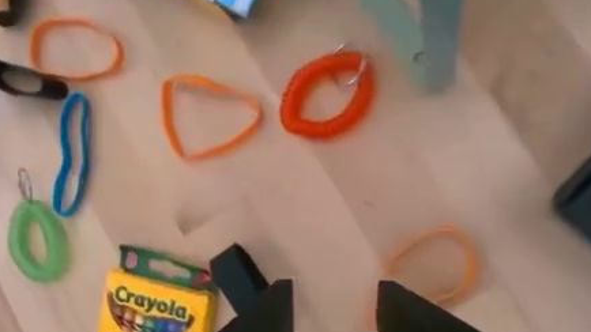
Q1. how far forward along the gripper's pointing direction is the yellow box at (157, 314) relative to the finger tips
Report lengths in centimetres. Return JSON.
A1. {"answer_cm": 13.0}

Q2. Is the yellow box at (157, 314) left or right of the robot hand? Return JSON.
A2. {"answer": "left"}

